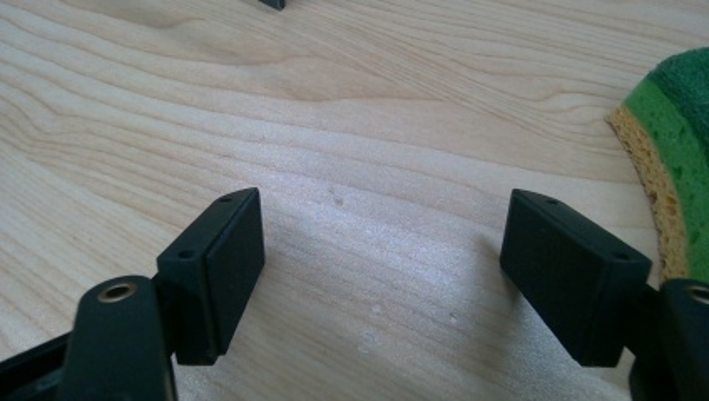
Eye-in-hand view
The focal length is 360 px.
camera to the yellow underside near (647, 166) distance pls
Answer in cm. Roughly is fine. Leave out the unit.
12
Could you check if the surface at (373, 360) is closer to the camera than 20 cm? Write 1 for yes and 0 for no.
1
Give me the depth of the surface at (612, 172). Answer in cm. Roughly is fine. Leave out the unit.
12
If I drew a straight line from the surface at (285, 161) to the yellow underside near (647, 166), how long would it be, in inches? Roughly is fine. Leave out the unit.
5
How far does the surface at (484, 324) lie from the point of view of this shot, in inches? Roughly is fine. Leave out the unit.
4
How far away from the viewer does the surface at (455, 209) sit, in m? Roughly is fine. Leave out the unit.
0.11
